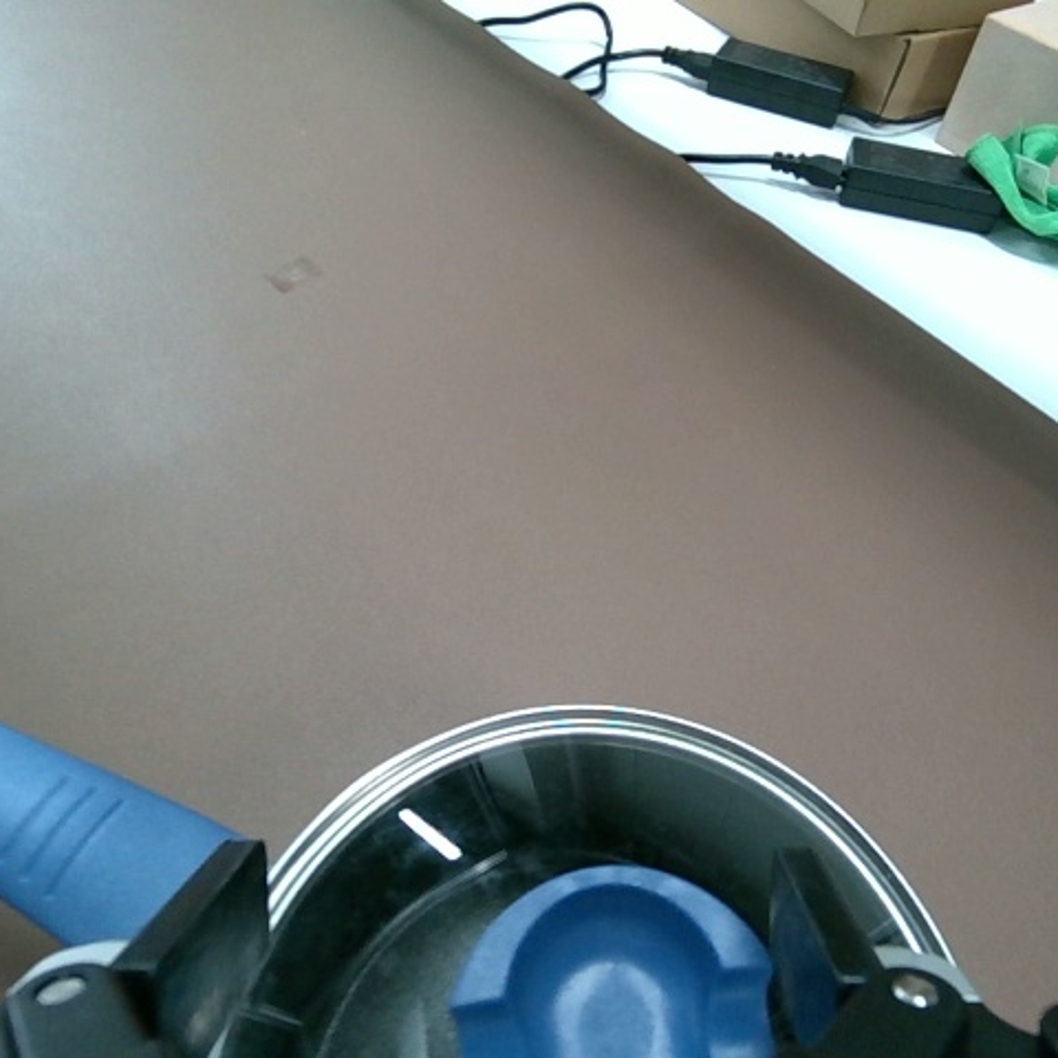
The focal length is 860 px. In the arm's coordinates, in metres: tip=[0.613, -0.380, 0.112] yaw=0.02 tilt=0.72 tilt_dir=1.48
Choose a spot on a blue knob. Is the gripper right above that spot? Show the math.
Blue knob: at (605, 981)
Going straight down, the gripper lands at: (513, 974)
Error right in the image ≈ 0.015 m
Error up in the image ≈ -0.021 m
Image right, in the arm's axes = (cos(yaw), sin(yaw)) = (cos(0.02), sin(0.02)) = (1.000, 0.020)
Image up, in the arm's axes = (-sin(yaw), cos(yaw)) = (-0.020, 1.000)
Move = error right * image right + error up * image up = 0.015 * (1.000, 0.020) + (-0.021) * (-0.020, 1.000) = (0.015, -0.021) m
Goal = tip + move = (0.613, -0.380) + (0.015, -0.021) = (0.628, -0.401) m
Length of the move = sqrt(0.015^2 + (-0.021)^2) = 0.026 m
Lined up (within 0.02 m)? 0.026 >= 0.02, so no
